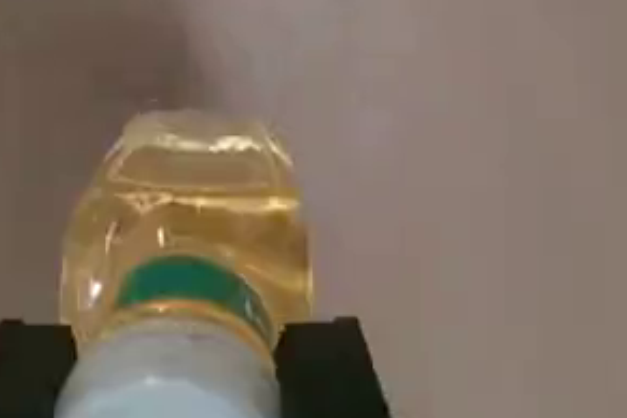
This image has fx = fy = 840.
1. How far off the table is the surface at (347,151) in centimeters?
~0.0 cm
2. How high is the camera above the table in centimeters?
~45.9 cm
